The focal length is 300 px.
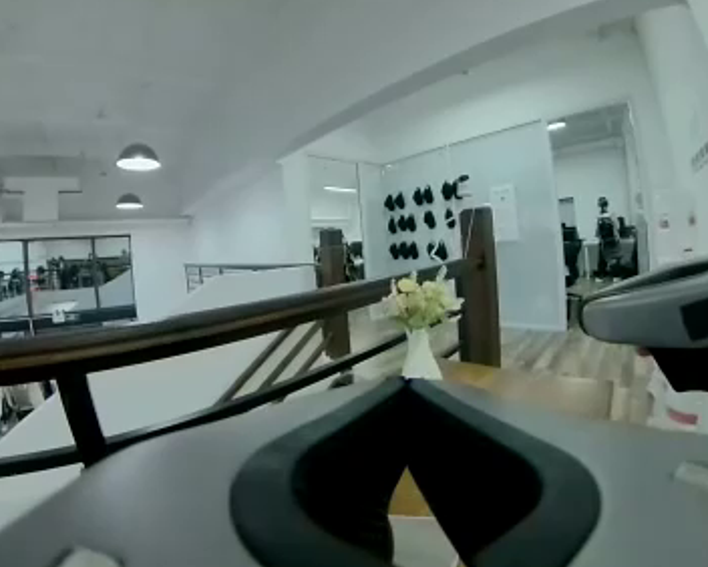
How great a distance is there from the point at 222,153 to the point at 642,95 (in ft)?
15.468

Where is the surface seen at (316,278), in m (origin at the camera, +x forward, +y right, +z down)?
(2.593, -0.318, -0.040)

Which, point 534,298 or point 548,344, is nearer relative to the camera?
point 548,344

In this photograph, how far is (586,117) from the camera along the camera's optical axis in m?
2.328

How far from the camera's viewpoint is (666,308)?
4.05 inches

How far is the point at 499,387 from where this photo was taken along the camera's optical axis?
0.717 meters

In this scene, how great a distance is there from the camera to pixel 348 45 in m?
1.787

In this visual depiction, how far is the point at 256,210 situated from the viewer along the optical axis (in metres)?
3.793

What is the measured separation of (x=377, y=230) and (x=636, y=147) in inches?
127.79

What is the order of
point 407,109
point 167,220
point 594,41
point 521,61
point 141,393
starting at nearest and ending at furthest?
point 141,393
point 594,41
point 521,61
point 407,109
point 167,220

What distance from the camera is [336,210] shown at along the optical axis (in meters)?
3.958

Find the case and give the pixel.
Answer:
(423, 553)

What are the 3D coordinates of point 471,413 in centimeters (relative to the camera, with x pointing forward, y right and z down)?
(8.3, 3.3, 3.9)

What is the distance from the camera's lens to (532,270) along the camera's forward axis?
2.933 m

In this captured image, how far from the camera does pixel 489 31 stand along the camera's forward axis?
1085 millimetres

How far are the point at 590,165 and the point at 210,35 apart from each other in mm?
4974

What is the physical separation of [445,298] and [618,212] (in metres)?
4.242

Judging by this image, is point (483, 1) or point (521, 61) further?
point (521, 61)
